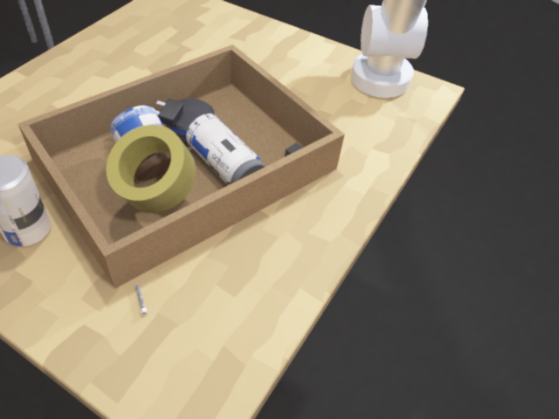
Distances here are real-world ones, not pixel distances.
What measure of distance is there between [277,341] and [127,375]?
18.4cm

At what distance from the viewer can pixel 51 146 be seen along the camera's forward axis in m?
0.796

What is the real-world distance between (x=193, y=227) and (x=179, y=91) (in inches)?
12.77

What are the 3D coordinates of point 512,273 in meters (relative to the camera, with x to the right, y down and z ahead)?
(0.794, 0.220, 1.794)

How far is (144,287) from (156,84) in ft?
1.221

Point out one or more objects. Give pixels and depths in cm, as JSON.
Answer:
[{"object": "jar", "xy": [222, 149], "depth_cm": 76.0}, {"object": "plug", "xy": [169, 112], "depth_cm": 81.7}, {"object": "can", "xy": [12, 200], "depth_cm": 62.1}]

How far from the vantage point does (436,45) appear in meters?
2.721

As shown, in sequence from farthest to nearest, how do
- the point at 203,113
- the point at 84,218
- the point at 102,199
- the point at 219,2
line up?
1. the point at 219,2
2. the point at 203,113
3. the point at 102,199
4. the point at 84,218

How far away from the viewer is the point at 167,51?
1.030 meters

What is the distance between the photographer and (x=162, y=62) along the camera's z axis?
1.003m

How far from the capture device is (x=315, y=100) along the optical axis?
95.6cm

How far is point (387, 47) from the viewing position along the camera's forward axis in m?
0.905

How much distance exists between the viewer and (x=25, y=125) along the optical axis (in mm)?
746

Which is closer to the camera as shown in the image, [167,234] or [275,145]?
[167,234]

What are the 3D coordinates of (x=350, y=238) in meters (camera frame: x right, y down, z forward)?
(0.103, 0.043, 0.749)

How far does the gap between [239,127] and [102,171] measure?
247 mm

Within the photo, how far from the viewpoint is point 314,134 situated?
2.717 ft

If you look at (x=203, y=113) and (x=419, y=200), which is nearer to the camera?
(x=203, y=113)
